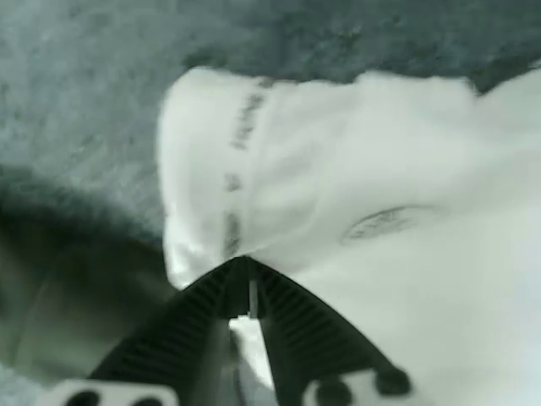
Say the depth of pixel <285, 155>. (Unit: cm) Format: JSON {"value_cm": 10.6}
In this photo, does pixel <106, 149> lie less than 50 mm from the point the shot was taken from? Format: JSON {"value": false}
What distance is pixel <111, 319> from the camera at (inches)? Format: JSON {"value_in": 4.4}
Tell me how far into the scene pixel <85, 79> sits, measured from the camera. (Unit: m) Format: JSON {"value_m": 0.107}
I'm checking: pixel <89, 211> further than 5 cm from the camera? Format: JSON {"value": true}
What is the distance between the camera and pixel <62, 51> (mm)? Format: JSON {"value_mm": 104}
